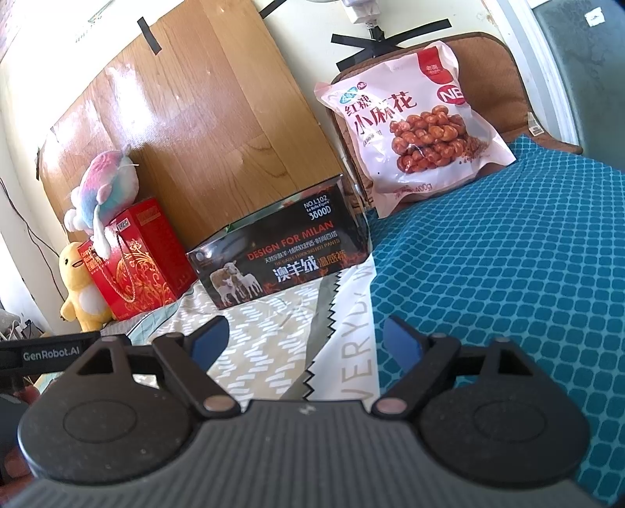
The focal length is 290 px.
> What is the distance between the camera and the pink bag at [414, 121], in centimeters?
33.3
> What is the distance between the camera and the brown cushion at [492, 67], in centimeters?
35.7
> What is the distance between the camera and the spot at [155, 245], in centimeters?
50.0
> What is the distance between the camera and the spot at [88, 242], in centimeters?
49.3
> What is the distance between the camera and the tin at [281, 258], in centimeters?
31.3
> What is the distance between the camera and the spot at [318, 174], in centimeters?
50.1
